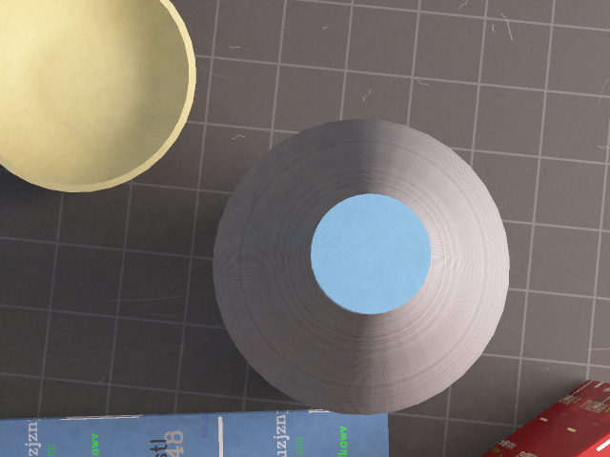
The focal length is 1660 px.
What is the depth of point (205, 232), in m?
0.726
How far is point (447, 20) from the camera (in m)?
0.731
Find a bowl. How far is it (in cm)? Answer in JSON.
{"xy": [91, 89], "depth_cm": 72.6}
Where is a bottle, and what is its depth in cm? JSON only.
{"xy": [360, 267], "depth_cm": 41.3}
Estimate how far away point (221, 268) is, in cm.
48.7
